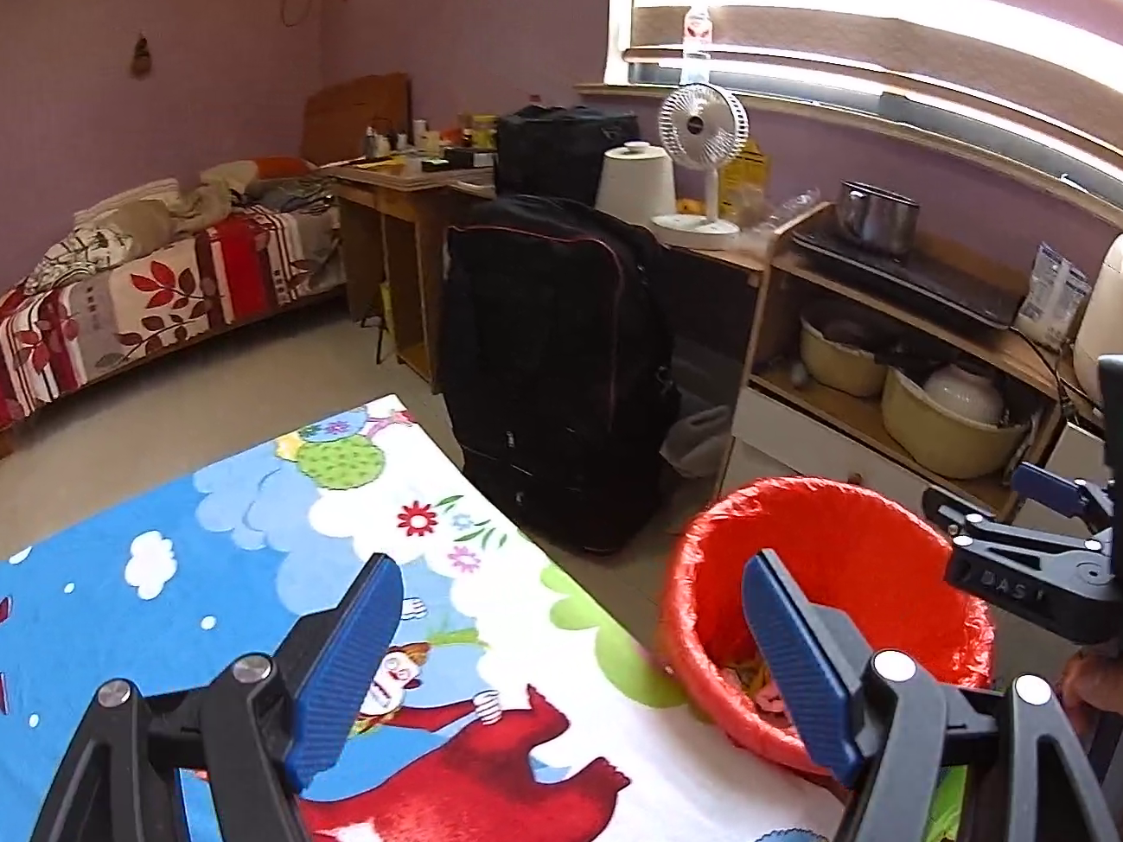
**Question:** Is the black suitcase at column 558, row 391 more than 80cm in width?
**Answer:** No.

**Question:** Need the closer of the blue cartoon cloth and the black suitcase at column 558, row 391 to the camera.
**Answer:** The blue cartoon cloth.

